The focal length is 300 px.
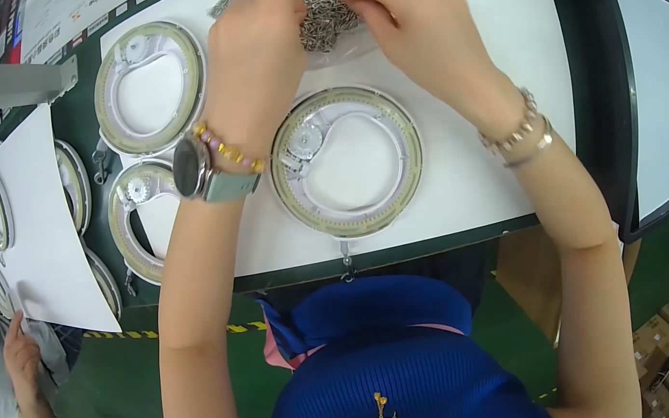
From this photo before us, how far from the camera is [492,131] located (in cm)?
17.2

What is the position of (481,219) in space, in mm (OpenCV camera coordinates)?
(154, 10, 283)

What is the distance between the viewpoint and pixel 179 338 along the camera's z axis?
20.0cm

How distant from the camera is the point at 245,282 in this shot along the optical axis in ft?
0.998

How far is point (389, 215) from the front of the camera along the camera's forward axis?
0.847ft

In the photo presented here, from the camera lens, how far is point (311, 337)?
14.58 inches

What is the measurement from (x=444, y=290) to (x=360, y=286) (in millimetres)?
122

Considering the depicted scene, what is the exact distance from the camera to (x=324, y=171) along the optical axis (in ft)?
0.870

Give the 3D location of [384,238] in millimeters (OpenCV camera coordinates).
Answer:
(49, 29, 289)

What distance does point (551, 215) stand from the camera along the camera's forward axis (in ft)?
0.668

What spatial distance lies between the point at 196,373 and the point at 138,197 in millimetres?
173

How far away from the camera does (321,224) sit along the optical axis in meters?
0.259

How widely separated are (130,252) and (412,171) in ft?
0.993

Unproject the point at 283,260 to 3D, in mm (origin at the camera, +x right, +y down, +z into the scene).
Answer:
(-52, 52, 294)

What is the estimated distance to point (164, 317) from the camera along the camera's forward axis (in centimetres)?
20.3
